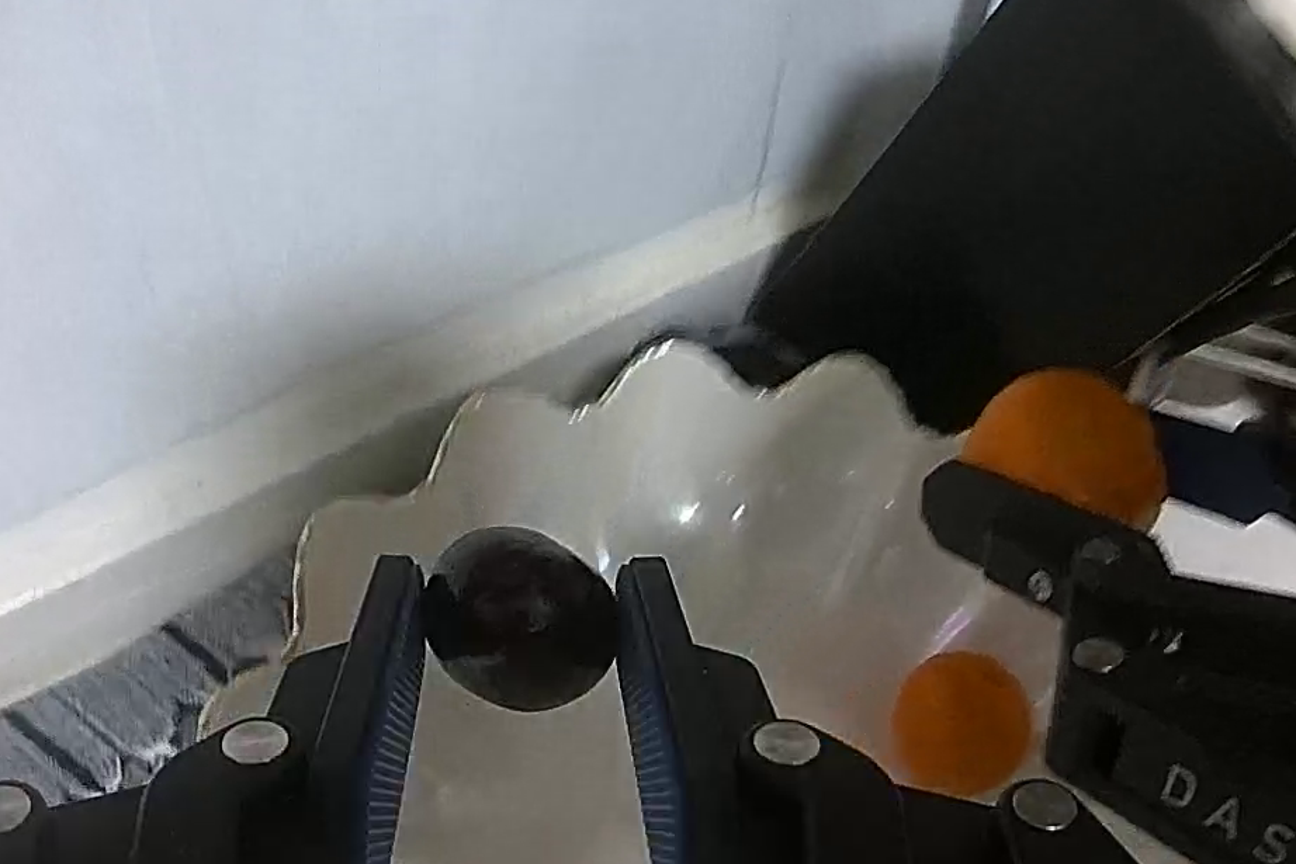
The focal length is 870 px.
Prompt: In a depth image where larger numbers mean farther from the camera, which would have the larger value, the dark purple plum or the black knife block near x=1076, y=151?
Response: the black knife block

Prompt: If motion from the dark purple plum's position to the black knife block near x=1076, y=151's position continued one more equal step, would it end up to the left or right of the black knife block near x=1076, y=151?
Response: right

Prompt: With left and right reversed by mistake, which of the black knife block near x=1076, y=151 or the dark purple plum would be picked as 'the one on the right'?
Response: the dark purple plum

